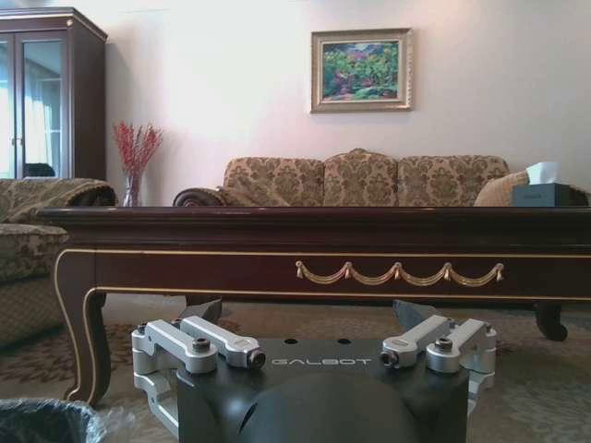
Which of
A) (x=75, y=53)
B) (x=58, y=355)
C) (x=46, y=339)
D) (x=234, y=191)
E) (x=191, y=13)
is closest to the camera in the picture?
(x=58, y=355)

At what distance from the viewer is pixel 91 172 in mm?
2924

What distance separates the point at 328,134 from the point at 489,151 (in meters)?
1.254

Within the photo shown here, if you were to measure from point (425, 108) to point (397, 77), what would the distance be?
327 millimetres

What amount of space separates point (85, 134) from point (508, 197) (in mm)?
3043

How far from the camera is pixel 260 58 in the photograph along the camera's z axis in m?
2.978

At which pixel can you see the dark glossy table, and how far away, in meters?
(323, 250), 0.818 meters

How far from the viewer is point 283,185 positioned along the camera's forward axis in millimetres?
2633

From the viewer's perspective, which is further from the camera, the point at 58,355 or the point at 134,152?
the point at 134,152

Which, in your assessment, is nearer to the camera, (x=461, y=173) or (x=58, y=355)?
(x=58, y=355)

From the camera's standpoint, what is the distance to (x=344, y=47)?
2.894 m

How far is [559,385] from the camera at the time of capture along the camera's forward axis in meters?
1.039

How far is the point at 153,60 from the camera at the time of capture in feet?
10.103

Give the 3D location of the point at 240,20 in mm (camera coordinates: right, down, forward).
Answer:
(-420, -1696, 2995)

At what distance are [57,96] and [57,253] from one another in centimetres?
251.6

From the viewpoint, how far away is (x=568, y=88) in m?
2.705

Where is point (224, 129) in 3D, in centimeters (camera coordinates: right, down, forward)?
(-55.2, -78.8, 301.9)

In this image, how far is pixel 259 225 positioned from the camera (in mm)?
818
